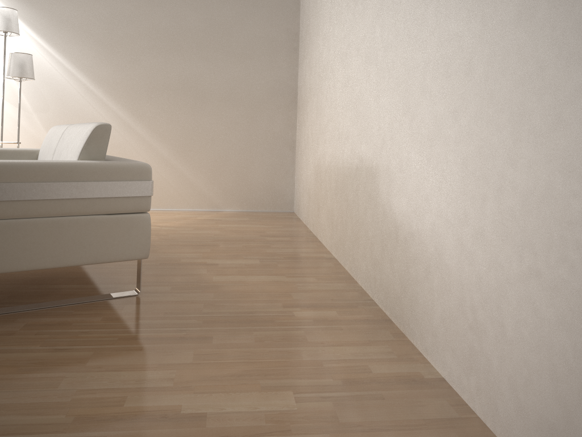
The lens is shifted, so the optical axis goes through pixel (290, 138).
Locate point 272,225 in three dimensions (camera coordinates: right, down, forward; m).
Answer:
(-0.15, 0.70, 4.03)

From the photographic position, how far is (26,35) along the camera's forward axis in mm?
4496

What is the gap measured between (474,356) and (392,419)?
10.5 inches

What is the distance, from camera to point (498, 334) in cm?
119

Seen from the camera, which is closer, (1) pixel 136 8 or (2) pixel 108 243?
(2) pixel 108 243

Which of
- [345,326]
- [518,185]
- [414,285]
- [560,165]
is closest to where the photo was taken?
[560,165]

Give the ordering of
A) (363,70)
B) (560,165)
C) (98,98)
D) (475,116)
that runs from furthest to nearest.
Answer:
(98,98) → (363,70) → (475,116) → (560,165)

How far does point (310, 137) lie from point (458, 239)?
2.61 metres

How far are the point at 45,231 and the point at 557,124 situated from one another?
5.55 ft

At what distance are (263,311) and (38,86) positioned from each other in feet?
11.6

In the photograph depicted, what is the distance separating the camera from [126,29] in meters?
4.60

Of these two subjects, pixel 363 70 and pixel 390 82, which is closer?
pixel 390 82

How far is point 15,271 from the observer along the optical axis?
1772 mm

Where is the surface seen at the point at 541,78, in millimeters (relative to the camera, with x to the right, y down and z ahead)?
(530, -127, 1053)

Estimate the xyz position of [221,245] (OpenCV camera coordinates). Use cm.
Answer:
(-45, 68, 319)

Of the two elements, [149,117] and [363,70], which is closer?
[363,70]

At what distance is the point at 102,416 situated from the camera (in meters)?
1.21

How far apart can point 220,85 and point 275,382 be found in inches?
140

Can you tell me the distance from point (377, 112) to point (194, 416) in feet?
4.62

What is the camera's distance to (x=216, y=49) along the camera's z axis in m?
4.70

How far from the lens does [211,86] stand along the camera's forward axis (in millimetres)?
4700

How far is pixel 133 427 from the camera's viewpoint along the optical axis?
1.17 metres

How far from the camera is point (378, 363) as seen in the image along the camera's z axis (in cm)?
155
